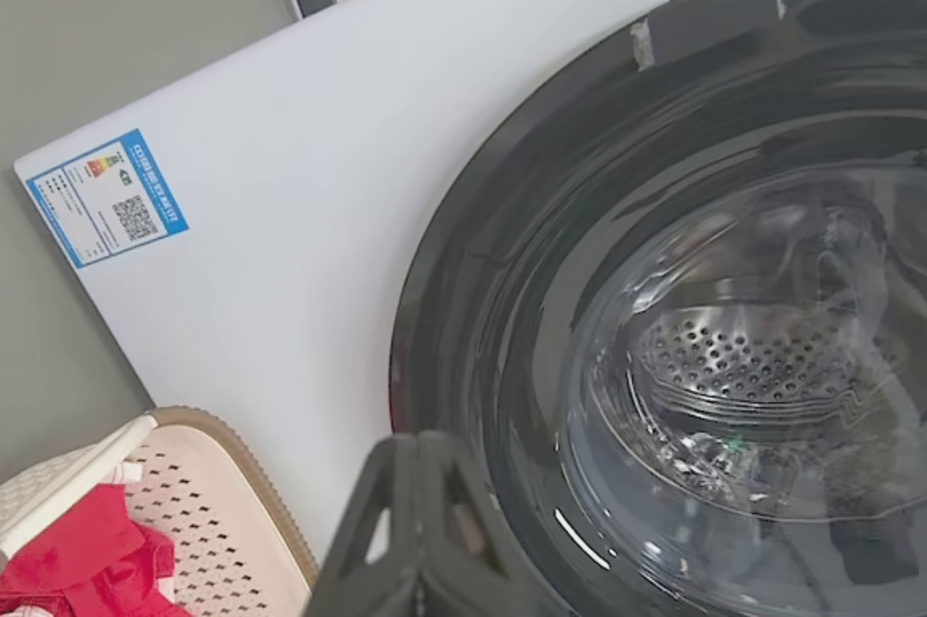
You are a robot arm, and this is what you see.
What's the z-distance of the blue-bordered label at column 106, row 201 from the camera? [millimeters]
Depth: 504mm.
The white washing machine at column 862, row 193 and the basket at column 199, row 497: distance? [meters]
It comes to 0.422m.
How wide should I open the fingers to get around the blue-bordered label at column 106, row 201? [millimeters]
Around 63mm, I'd say.
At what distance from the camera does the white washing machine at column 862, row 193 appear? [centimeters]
About 38.7cm.
